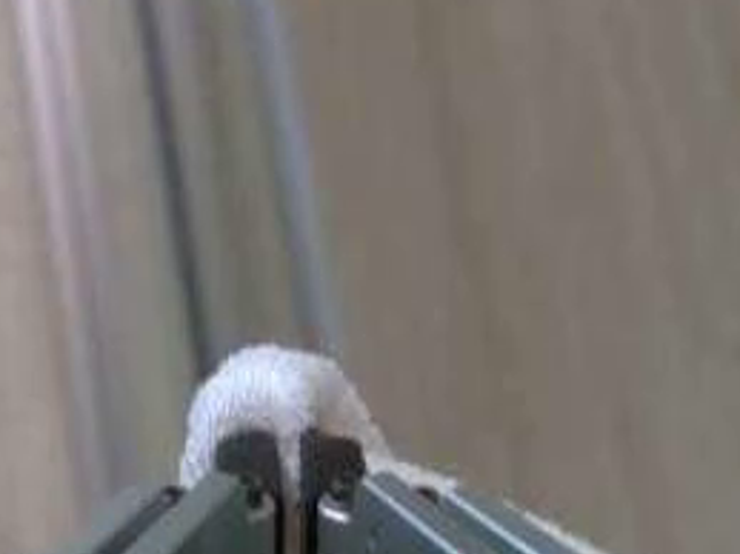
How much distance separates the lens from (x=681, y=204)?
1.09 metres

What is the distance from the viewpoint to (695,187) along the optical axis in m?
1.10

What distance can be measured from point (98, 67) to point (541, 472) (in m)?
0.54

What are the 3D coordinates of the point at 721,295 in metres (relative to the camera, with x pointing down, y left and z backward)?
(0.011, -0.383, -1.094)

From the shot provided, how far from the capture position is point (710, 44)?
1.13 meters

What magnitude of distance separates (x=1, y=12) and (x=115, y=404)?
29.7 centimetres

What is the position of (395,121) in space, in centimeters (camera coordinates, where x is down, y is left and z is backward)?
(-12.4, -2.2, -97.1)

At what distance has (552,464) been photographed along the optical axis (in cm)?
99.1

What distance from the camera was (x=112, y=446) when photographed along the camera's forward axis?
30.85 inches

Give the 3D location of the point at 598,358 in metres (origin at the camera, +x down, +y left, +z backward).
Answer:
(0.061, -0.234, -1.029)

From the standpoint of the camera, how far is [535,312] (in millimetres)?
1006

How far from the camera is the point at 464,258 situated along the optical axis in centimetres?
98.2

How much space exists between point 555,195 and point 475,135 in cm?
10.3

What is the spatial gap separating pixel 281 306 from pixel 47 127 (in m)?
0.46

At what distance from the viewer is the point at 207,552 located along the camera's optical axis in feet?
0.51

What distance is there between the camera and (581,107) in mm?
1061

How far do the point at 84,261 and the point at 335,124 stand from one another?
282 mm

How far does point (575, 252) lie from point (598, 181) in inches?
2.77
